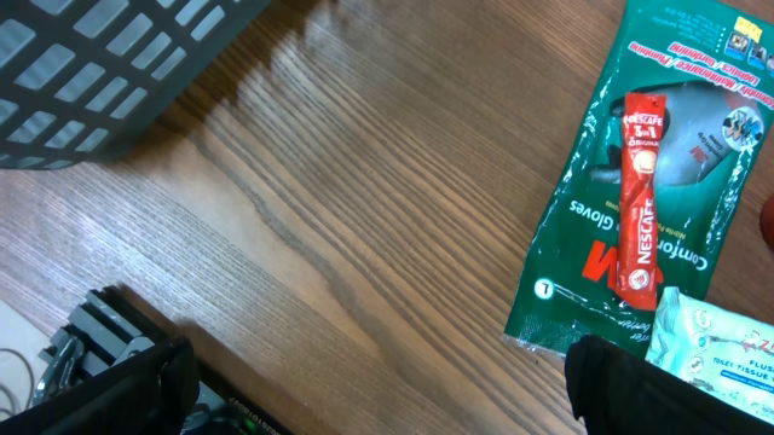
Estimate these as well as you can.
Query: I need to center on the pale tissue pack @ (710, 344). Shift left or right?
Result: right
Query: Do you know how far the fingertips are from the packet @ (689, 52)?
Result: about 33.3 centimetres
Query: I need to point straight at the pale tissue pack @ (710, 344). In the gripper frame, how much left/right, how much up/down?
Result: right by 22.0 centimetres, down by 12.2 centimetres
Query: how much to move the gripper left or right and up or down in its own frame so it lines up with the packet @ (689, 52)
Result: right by 22.3 centimetres, up by 5.6 centimetres
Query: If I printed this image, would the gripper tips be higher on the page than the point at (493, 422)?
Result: yes
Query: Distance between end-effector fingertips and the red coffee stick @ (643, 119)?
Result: about 28.4 centimetres
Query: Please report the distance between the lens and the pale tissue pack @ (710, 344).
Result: about 26.5 centimetres
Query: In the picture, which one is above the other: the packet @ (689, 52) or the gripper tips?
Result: the packet @ (689, 52)
